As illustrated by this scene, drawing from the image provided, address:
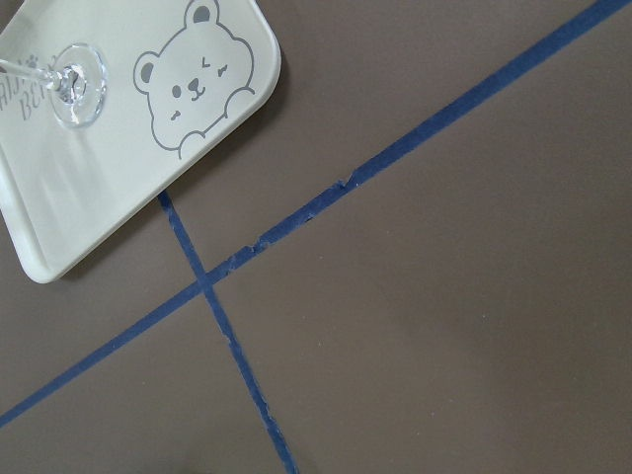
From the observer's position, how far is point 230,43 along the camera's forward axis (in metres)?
0.314

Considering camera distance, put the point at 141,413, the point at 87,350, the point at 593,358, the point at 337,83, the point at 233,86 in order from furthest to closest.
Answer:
1. the point at 87,350
2. the point at 141,413
3. the point at 233,86
4. the point at 337,83
5. the point at 593,358

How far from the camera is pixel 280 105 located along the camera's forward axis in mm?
300

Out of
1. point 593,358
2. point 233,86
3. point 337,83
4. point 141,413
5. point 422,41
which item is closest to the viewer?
point 593,358

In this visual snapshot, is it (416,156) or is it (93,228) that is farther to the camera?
(93,228)

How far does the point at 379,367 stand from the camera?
0.278 metres

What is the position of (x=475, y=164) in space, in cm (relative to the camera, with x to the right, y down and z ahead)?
(8.6, -3.9, 24.9)

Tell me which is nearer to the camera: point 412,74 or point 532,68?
point 532,68

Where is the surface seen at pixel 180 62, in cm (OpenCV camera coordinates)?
(-10.0, -12.7, 33.5)

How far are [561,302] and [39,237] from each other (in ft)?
1.382

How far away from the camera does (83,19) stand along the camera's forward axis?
1.244 ft

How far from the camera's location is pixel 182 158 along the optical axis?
337mm

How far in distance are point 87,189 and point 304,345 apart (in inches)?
9.12

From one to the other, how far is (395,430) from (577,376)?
106 millimetres

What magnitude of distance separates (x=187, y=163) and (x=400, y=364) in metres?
0.199

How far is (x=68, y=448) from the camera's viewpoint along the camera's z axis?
0.412 meters

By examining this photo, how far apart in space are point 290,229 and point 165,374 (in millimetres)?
161

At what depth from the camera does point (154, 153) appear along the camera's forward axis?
0.349 metres

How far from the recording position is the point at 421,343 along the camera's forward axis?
0.266 metres

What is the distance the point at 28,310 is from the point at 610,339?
467 millimetres

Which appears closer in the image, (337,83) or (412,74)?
(412,74)

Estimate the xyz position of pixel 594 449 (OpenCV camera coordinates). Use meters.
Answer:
(0.140, 0.108, 0.229)

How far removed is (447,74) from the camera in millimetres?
253
